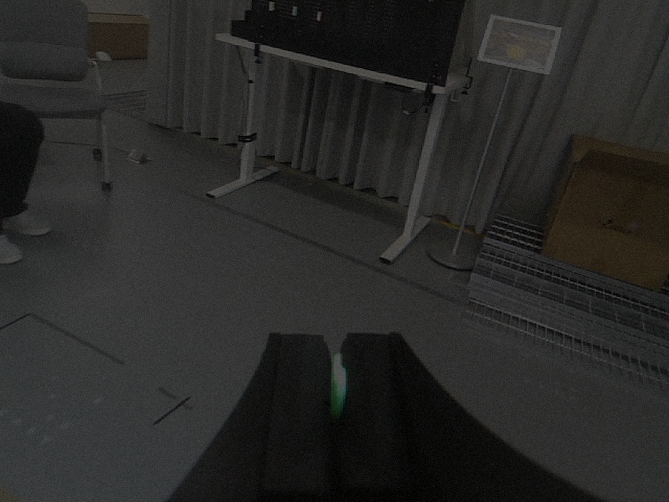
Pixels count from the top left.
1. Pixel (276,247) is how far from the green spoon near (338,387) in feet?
7.7
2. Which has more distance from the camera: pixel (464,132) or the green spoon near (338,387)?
pixel (464,132)
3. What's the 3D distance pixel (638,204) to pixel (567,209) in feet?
0.8
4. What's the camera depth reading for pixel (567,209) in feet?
7.2
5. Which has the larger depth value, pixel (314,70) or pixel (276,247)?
pixel (314,70)
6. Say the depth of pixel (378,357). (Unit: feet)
0.4
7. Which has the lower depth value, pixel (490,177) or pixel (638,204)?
pixel (638,204)
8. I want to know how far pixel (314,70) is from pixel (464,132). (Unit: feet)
3.1
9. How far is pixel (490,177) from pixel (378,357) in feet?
9.4
